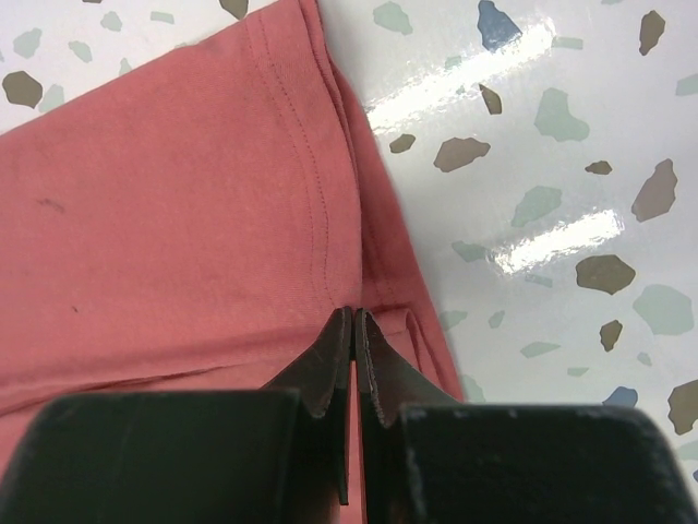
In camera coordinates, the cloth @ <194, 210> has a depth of 189 millimeters.
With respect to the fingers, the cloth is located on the left.
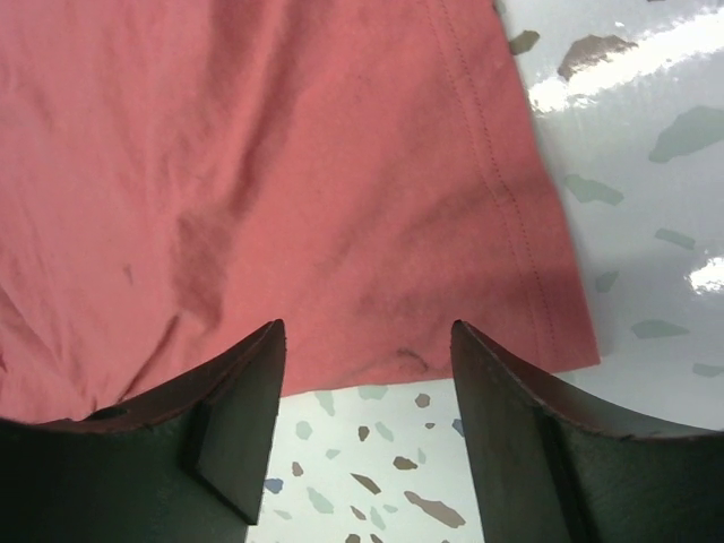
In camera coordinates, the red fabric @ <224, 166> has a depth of 227 millimeters.
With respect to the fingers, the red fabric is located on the left.
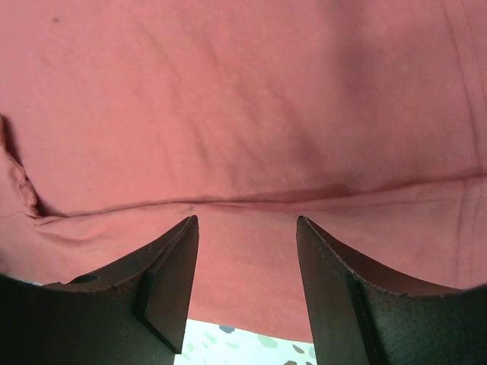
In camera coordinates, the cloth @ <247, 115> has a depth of 175 millimeters.
